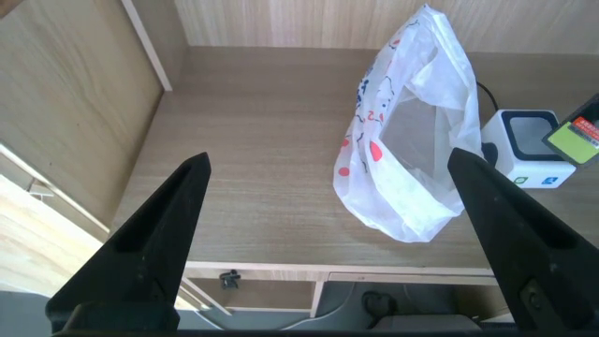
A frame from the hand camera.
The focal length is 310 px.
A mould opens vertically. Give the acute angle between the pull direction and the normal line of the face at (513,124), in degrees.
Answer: 9°
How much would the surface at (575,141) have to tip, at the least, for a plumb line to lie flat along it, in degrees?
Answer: 22°
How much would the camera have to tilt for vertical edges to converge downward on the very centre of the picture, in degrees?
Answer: 34°
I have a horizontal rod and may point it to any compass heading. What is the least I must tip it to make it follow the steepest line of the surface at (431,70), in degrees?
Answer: 56°
